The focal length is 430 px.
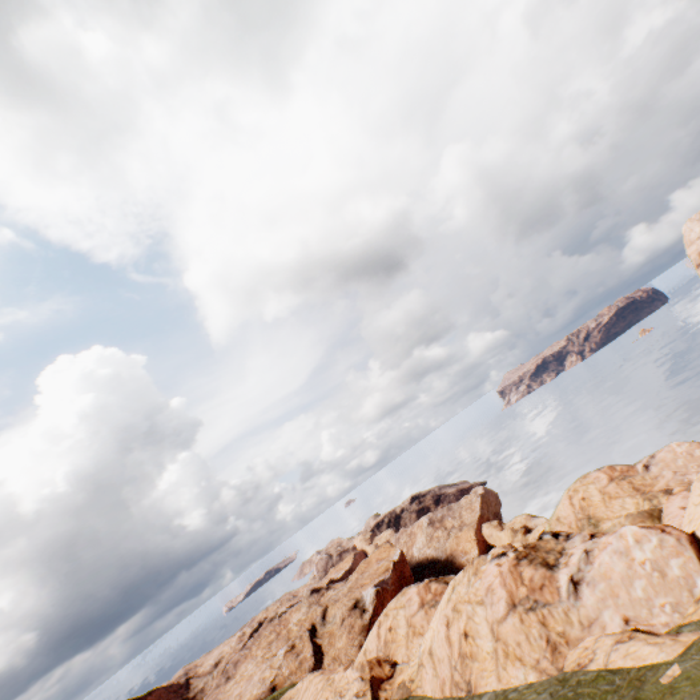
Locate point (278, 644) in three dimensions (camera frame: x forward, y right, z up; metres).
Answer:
(67.17, -11.40, -48.42)

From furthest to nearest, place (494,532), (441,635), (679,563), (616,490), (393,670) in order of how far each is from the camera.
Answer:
(494,532) → (616,490) → (393,670) → (441,635) → (679,563)

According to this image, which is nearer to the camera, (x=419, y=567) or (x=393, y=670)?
(x=393, y=670)

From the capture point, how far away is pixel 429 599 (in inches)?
1484

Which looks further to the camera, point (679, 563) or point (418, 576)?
point (418, 576)

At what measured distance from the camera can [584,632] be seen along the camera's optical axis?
20984mm

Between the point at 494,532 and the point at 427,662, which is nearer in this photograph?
the point at 427,662

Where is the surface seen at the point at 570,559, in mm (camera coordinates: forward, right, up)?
(24084, 13136, -12555)

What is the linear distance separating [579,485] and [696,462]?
11544 millimetres

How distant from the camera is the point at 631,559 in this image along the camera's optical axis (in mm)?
21651

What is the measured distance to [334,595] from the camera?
66635 mm

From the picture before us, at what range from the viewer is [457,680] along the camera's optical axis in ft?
78.9

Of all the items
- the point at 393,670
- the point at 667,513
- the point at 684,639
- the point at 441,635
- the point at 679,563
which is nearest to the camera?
the point at 684,639

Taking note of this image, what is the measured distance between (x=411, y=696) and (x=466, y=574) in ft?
28.4

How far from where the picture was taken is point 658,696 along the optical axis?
1419 centimetres

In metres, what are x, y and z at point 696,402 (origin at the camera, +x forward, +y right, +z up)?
(73.55, 62.35, -9.80)

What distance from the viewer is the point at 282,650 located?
5520 centimetres

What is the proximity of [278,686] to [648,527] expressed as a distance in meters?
49.1

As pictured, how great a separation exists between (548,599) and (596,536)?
5103 millimetres

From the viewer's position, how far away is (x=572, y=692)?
1742 centimetres

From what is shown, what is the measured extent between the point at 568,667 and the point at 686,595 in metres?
6.78

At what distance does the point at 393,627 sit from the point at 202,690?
6037 centimetres

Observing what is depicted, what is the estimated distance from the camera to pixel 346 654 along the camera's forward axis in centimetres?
4800
